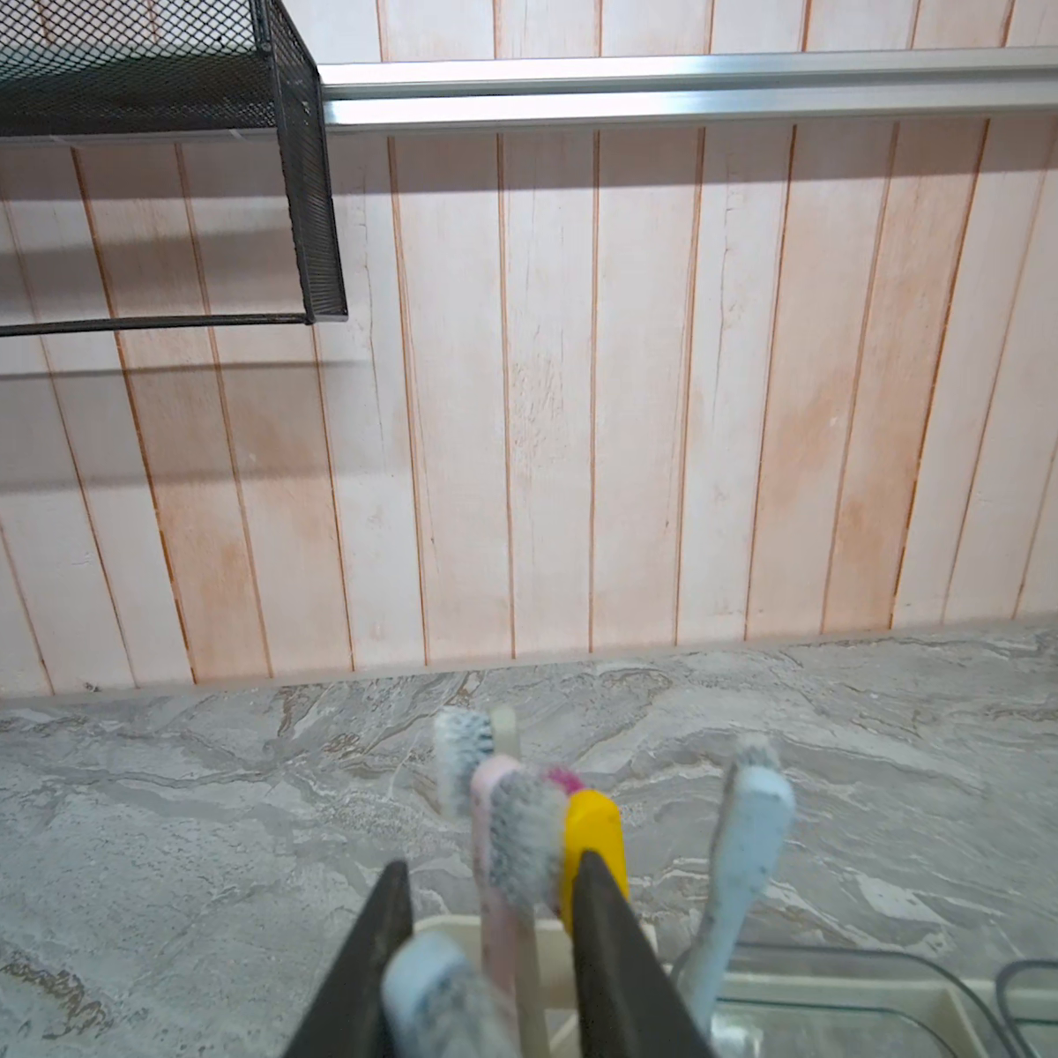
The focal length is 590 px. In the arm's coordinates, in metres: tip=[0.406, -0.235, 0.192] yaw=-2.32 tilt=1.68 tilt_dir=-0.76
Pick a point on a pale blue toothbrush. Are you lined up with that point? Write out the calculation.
Pale blue toothbrush: at (436, 994)
Spot straight below the gripper: (493, 876)
Gap right in the picture ≈ -0.006 m
Gap up in the picture ≈ -0.026 m
Picture right, in the arm's axes = (cos(yaw), sin(yaw)) = (cos(-2.32), sin(-2.32)) = (-0.681, -0.732)
Picture up, in the arm's axes = (-sin(yaw), cos(yaw)) = (0.732, -0.681)
Move = gap right × picture right + gap up × picture up = -0.006 × (-0.681, -0.732) + (-0.026) × (0.732, -0.681) = (-0.015, 0.022) m
New position = tip + move = (0.406, -0.235) + (-0.015, 0.022) = (0.391, -0.213) m
Distance to move = √((-0.015)² + 0.022²) = 0.027 m
Lined up (within 0.02 m)? 0.027 ≥ 0.02, so no
